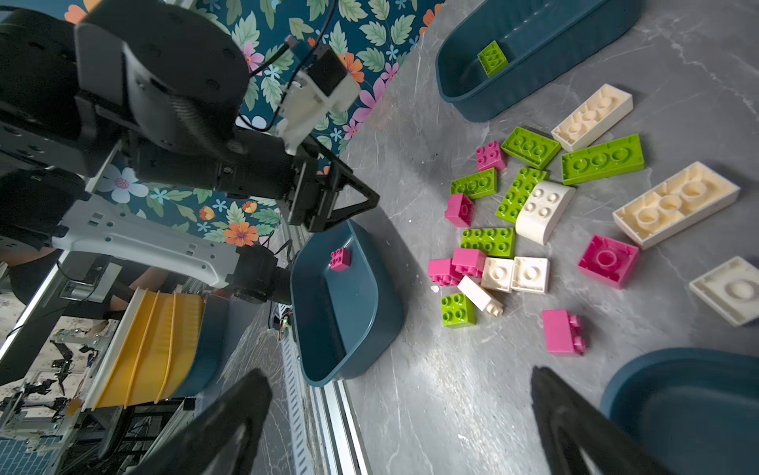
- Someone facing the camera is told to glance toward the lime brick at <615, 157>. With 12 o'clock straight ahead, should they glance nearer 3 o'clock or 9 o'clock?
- 9 o'clock
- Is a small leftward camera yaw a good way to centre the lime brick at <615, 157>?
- no
